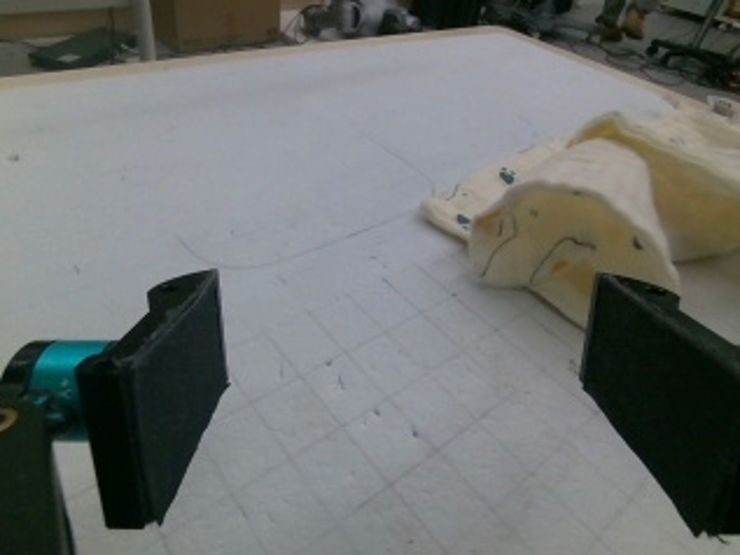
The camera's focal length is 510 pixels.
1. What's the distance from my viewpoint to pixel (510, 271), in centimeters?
Approximately 22.3 centimeters
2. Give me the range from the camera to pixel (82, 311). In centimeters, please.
Approximately 18.5 centimeters
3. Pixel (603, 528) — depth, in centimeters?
Approximately 15.1 centimeters
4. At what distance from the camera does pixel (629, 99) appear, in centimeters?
Approximately 46.4 centimeters
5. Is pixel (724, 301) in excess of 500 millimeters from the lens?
No
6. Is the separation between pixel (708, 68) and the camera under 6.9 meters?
Yes
